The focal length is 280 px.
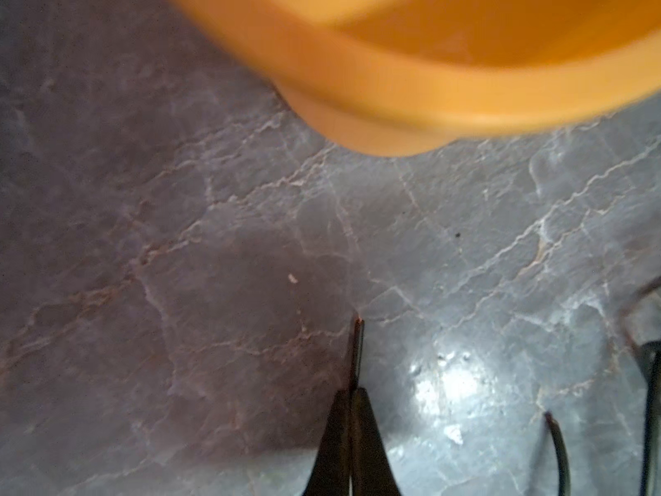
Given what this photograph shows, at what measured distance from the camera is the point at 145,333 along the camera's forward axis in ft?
0.330

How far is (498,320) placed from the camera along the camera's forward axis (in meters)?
0.096

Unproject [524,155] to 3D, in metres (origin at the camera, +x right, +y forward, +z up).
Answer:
(0.067, 0.092, 0.030)

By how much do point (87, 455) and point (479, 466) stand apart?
13.9cm

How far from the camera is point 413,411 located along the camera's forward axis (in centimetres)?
9.9

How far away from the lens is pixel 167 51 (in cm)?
9.4

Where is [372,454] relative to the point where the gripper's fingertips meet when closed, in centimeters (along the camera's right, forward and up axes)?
(0.4, -2.8, 0.4)

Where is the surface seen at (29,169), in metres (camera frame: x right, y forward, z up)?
(-0.098, 0.098, 0.024)

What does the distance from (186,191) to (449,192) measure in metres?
0.089

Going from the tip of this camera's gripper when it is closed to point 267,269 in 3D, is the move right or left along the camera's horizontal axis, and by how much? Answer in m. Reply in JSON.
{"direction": "left", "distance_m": 0.027}

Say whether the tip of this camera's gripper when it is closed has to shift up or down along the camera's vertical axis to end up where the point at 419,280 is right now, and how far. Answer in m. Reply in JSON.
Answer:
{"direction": "up", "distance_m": 0.040}

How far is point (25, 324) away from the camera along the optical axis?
0.334 ft

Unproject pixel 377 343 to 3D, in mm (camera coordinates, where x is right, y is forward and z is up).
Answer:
(17, 98, -32)

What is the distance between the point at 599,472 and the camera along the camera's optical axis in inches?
3.86

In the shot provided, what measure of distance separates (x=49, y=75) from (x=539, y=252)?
173mm

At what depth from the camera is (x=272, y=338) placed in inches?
3.90

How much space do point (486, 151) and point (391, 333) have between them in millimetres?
68

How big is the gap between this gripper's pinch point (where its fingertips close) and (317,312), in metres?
0.031

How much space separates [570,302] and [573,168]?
45 mm

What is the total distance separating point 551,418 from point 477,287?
5.4cm

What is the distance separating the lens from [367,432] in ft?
0.240

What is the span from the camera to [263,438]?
10.1 centimetres
